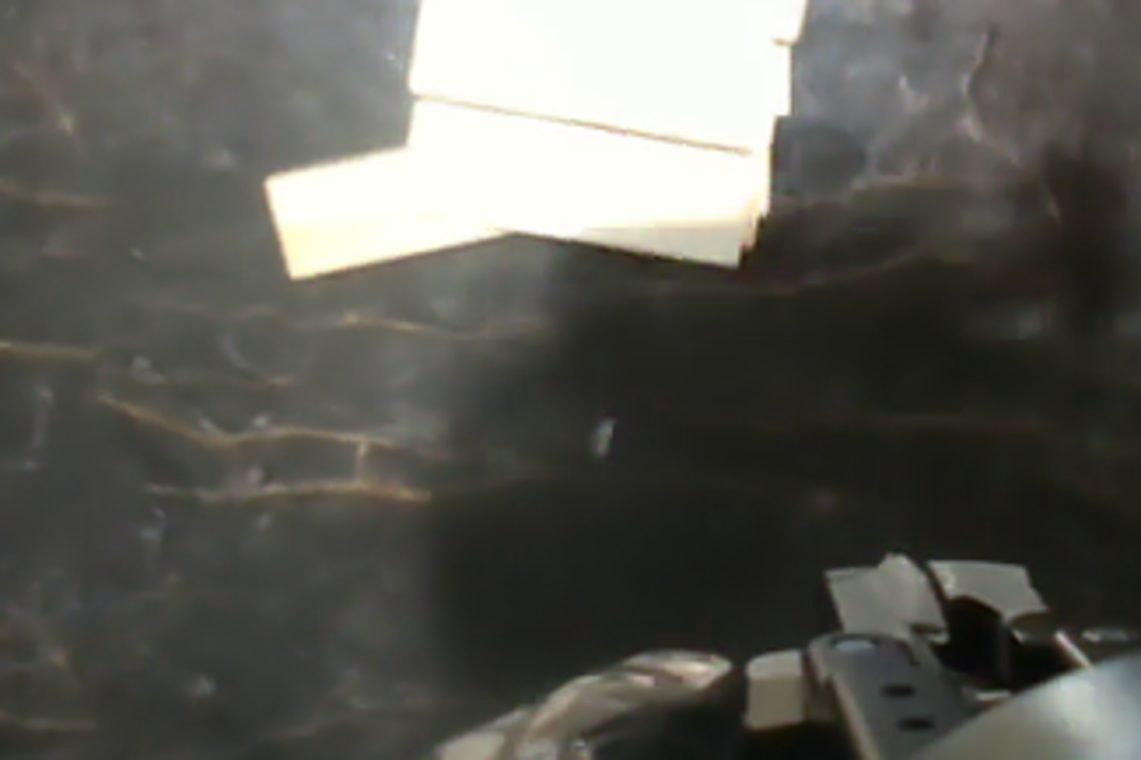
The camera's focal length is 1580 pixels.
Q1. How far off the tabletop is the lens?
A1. 41.3 centimetres

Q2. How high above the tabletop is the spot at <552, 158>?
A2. 6.9 centimetres

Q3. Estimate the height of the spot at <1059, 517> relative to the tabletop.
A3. 0.0 centimetres

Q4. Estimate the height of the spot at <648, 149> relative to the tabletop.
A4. 7.0 centimetres

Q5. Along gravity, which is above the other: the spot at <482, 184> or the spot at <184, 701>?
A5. The spot at <482, 184>

